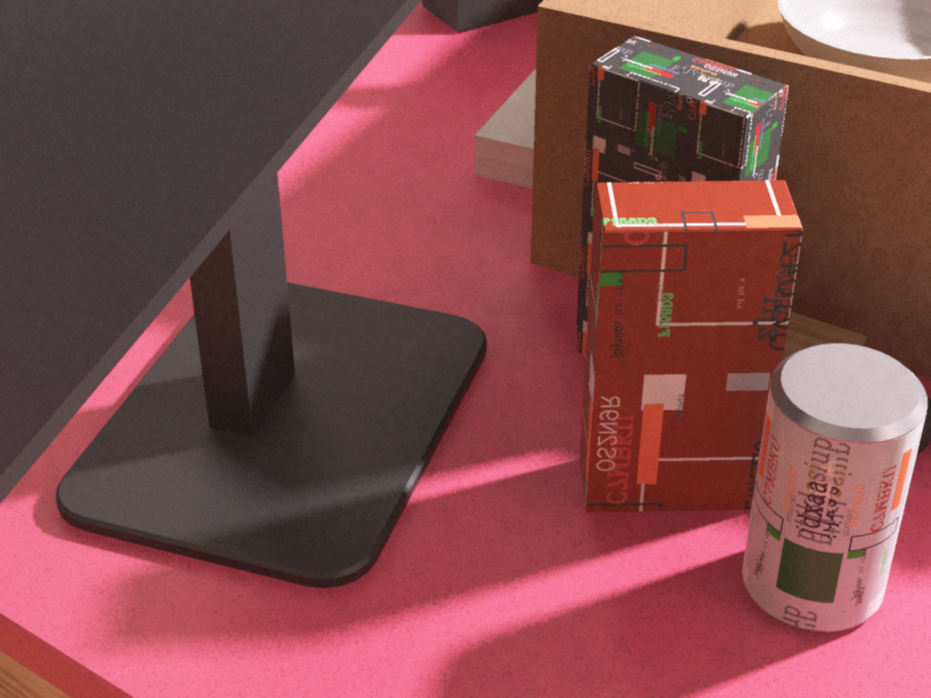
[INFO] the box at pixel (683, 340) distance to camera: 27.9 inches
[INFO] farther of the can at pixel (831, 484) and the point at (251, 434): the point at (251, 434)
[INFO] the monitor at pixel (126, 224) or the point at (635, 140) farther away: the point at (635, 140)
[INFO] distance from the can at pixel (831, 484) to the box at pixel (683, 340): 3.9 inches
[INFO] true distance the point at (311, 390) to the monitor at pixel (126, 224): 9.6 inches
